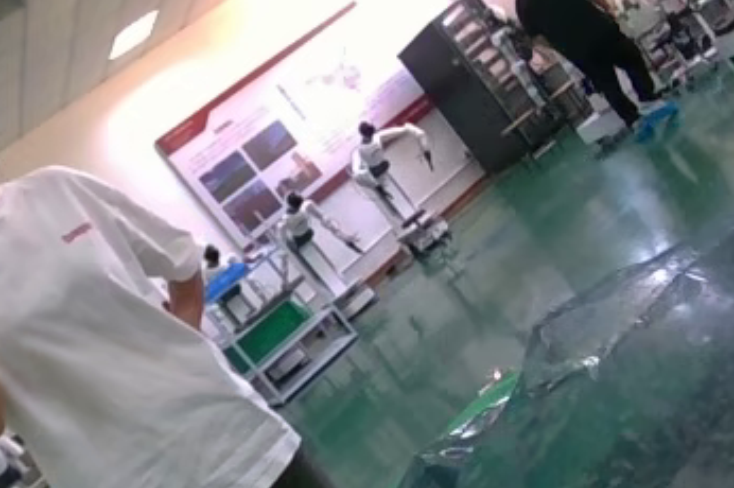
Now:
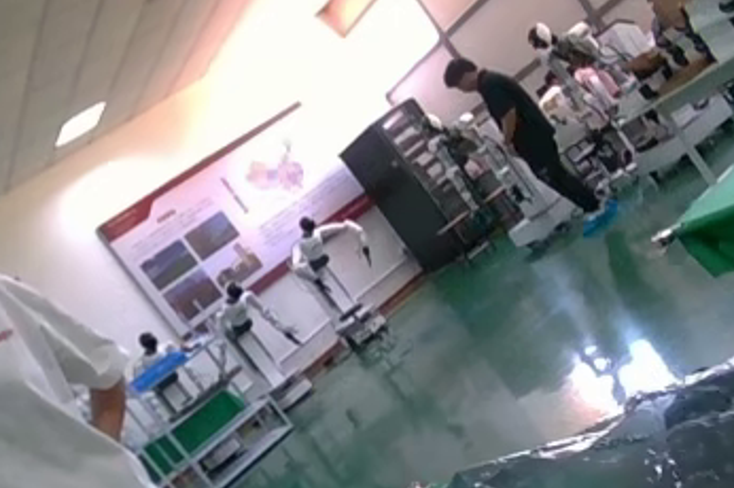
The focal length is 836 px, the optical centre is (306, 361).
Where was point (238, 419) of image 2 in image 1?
[302, 328]
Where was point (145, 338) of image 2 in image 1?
[208, 250]
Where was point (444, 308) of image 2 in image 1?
[508, 212]
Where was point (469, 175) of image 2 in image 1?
[535, 70]
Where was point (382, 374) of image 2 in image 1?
[446, 281]
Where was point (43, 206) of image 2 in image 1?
[100, 121]
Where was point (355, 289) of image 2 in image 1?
[417, 195]
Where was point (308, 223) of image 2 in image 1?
[367, 128]
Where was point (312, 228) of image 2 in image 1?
[372, 133]
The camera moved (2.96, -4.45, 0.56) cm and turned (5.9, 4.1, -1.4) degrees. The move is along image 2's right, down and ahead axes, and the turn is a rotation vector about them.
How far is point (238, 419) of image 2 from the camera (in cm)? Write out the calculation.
Match in image 1: (302, 328)
Lens distortion: small
With the camera's turn undone = (302, 328) rotated by (-5.9, -4.1, 1.4) degrees = (242, 413)
Parallax in y = 413 - 419 = -6 px, too small to triangulate
Depth ~ 739.9 cm
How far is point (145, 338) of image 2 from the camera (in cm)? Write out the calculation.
Match in image 1: (208, 250)
Lens distortion: small
With the camera's turn undone = (208, 250) rotated by (-5.9, -4.1, 1.4) degrees = (150, 333)
Parallax in x = 150 - 145 = 5 px, too small to triangulate
Depth ~ 785.1 cm
